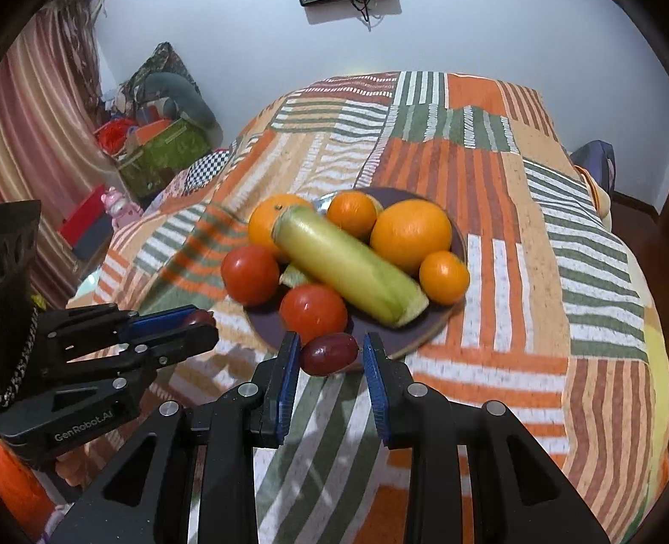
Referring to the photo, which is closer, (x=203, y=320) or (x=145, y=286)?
(x=203, y=320)

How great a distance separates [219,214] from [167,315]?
0.195 metres

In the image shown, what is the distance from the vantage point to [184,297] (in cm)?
25.7

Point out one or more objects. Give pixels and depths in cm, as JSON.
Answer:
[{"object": "plate", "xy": [418, 331], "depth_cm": 16.0}, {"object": "striped patchwork blanket", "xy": [529, 233], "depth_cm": 19.8}, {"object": "long yellow-green corn cob", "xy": [350, 267], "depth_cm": 16.4}]

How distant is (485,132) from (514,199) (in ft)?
0.522

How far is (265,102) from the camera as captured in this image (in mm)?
1165

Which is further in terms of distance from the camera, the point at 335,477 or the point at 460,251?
the point at 460,251

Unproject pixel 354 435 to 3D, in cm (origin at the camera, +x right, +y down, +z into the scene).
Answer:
(1.2, 9.6, 13.4)

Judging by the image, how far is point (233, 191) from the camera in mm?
320

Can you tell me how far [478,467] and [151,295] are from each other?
32.6cm

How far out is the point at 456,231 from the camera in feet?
0.648

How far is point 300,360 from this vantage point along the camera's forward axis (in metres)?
0.117

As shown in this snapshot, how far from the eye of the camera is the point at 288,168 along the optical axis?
1.199ft

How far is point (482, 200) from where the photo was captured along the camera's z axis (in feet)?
0.790

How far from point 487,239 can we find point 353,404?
177 mm

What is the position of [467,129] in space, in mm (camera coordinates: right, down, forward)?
(203, -218, 322)

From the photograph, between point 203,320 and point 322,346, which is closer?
point 322,346

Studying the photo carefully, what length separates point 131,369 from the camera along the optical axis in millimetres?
87
